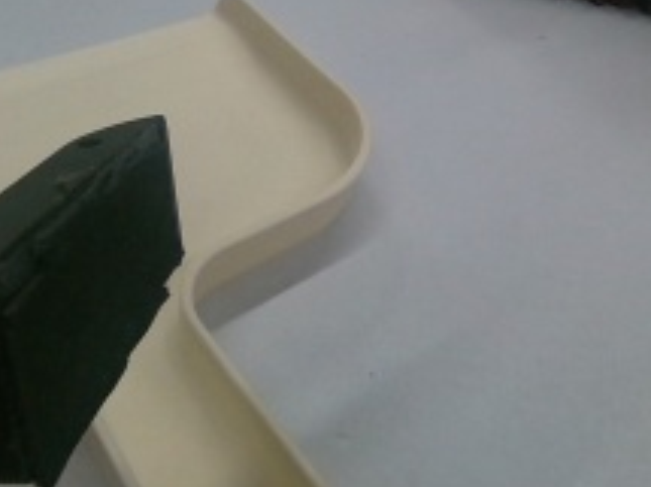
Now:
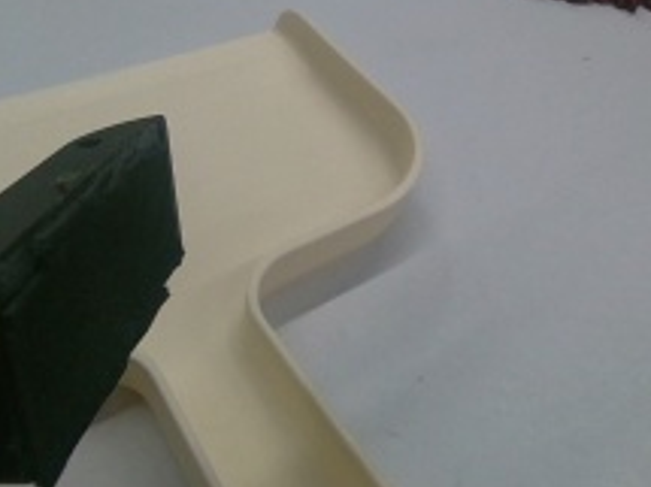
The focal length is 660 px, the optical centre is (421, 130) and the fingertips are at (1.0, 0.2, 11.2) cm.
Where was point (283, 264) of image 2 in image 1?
[224, 259]
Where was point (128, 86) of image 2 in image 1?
[56, 75]
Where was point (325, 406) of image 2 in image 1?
[266, 413]
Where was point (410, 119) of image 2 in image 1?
[357, 104]
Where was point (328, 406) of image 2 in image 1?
[269, 413]
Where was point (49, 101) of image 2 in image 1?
out of view
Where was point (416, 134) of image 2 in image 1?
[363, 119]
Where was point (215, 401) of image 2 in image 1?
[147, 411]
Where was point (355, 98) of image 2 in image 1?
[299, 83]
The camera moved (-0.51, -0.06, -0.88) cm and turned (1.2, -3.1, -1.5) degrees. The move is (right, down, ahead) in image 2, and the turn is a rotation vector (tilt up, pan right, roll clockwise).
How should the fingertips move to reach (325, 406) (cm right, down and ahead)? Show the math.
Same point in image 1: (266, 413)
Lens distortion: small
Without the rotation = (266, 413) rotated by (-1.2, 3.1, 1.5) degrees = (295, 422)
Disparity in x = 295 - 325 = -30 px
Pixels from centre = 295 - 421 = -126 px
Depth = (focal length × move right - pixels from centre × move ahead) / disparity = (660 × (-0.51) - (-126) × (-0.88)) / (-30) = (-336.6 - 110.88) / (-30) = -447.48 / (-30) = 14.9 cm
Right of the camera = (x - centre x) × depth / focal length = (325 - 421) × 14.9 / 660 = -2.2 cm
Down from the camera = (y - centre y) × depth / focal length = (406 - 130) × 14.9 / 660 = 6.2 cm
Offset = (right, down, depth) - fingertips = (-2.2, 6.2, 14.9) - (1.0, 0.2, 11.2) = (-3.2, 6.0, 3.7) cm
Between the fingers? no
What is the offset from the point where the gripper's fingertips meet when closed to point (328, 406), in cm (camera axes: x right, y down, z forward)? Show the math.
Same point in image 1: (269, 413)
Lens distortion: small
Without the rotation = (269, 413) rotated by (-1.2, 3.1, 1.5) degrees = (297, 423)
Disparity in x = 297 - 328 = -31 px
Pixels from centre = 297 - 421 = -124 px
Depth = (focal length × move right - pixels from centre × move ahead) / disparity = (660 × (-0.51) - (-124) × (-0.88)) / (-31) = (-336.6 - 109.12) / (-31) = -445.72 / (-31) = 14.4 cm
Right of the camera = (x - centre x) × depth / focal length = (328 - 421) × 14.4 / 660 = -2.0 cm
Down from the camera = (y - centre y) × depth / focal length = (406 - 130) × 14.4 / 660 = 6.0 cm
Offset = (right, down, depth) - fingertips = (-2.0, 6.0, 14.4) - (1.0, 0.2, 11.2) = (-3.0, 5.8, 3.2) cm
Between the fingers? no
